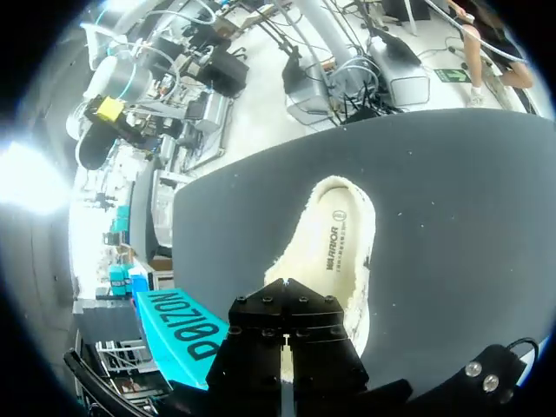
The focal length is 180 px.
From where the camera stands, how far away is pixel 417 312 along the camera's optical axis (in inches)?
5.94

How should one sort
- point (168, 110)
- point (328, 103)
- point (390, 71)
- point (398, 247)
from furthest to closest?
point (168, 110), point (328, 103), point (390, 71), point (398, 247)

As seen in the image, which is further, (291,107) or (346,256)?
(291,107)

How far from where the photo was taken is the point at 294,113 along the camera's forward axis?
89.4cm

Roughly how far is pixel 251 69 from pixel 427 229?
2236mm

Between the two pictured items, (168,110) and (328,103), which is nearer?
(328,103)

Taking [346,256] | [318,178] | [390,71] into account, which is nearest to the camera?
[346,256]

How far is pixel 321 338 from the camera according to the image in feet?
0.21

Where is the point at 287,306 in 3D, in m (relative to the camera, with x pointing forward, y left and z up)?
(0.078, -0.002, -0.044)

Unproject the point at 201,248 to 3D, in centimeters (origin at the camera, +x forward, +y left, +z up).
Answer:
(39.5, 19.1, -8.5)

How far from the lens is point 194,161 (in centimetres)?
177.1

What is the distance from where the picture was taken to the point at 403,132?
0.18 metres

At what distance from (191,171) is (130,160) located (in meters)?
1.54

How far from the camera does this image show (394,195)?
0.19m

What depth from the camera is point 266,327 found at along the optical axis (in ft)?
0.23

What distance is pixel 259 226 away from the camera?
300 mm

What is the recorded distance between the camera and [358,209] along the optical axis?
16.1 cm

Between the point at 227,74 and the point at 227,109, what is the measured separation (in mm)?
405

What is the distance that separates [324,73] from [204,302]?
1.02m

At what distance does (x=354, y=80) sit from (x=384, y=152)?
0.82 meters

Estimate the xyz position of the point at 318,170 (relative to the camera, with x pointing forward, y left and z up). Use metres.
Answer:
(0.251, -0.050, 0.059)

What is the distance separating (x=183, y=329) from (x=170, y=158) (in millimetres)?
2549

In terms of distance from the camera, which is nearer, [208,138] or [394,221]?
[394,221]
